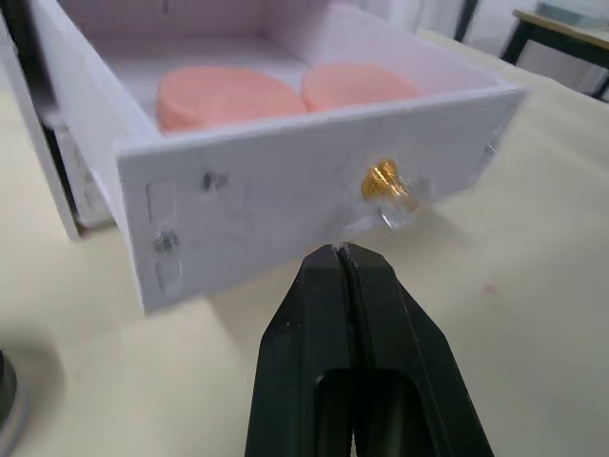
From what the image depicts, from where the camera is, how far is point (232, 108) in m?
0.13

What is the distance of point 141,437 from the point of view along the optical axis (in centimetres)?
12.3

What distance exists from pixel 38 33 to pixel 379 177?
12.4 cm

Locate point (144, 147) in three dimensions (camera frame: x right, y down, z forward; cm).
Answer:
(-3.1, -1.6, 7.4)

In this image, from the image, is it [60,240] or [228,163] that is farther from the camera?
[60,240]

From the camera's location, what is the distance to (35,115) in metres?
0.15

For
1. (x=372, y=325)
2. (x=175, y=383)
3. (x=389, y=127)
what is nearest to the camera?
(x=372, y=325)

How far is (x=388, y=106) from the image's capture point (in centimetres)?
10.3

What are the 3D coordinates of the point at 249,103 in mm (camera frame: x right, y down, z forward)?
(-19, -44, 134)

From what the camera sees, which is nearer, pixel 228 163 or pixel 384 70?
pixel 228 163

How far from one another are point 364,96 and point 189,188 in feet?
0.32

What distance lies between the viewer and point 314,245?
11.8 cm

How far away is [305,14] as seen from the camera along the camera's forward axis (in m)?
0.23

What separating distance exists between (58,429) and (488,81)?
0.20 metres

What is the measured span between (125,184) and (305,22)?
200 mm

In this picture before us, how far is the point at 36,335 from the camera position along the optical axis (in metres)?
0.14

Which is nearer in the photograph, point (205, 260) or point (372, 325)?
point (372, 325)

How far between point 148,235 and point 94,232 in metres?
0.13

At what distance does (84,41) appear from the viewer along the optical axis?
0.11 m

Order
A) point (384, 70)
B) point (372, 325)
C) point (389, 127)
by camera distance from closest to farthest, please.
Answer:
point (372, 325)
point (389, 127)
point (384, 70)

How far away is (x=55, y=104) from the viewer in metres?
0.14

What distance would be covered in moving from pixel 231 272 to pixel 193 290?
0.01m

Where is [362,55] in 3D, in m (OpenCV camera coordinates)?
(0.033, -0.093, 0.205)
